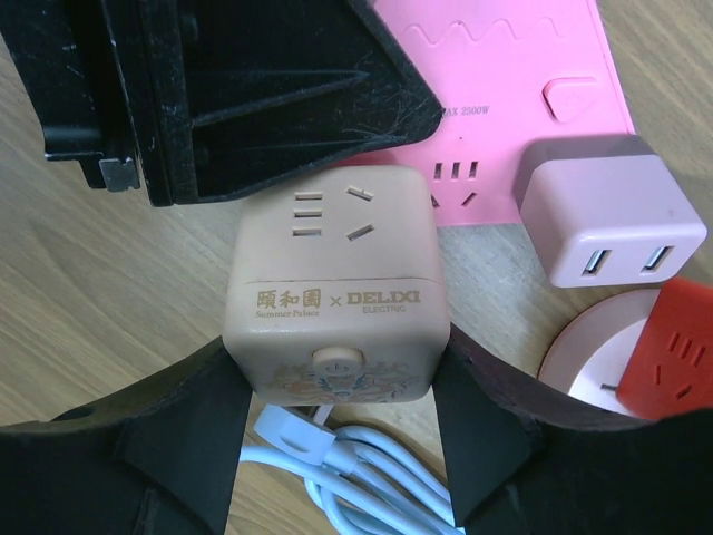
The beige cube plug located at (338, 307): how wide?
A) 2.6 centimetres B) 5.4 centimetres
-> B
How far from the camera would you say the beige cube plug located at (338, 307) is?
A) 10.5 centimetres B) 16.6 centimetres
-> A
